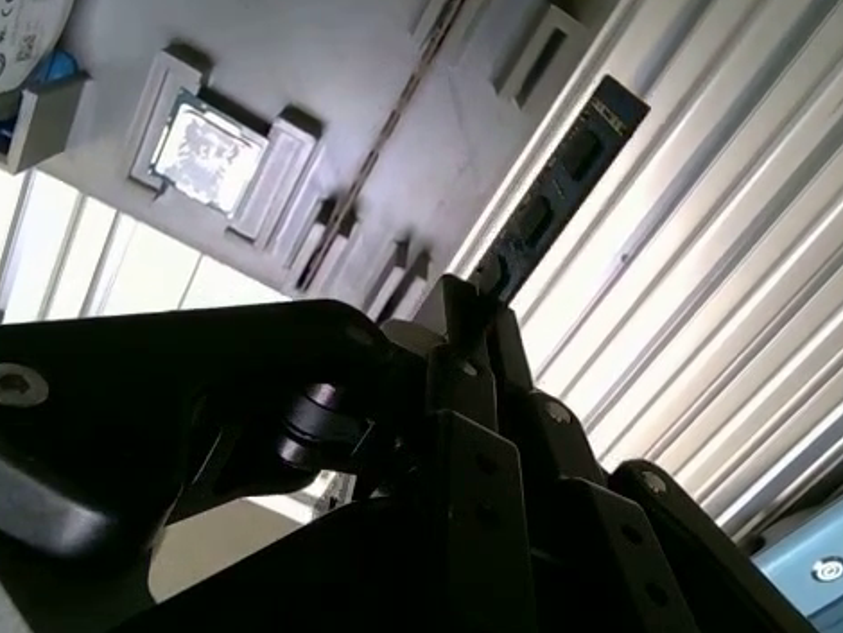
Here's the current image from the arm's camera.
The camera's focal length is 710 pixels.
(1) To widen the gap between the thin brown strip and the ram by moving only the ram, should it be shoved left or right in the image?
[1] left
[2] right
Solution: 2
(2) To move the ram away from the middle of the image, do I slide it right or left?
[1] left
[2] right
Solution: 2
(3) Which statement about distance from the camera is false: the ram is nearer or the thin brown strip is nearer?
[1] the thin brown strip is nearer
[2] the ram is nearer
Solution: 1
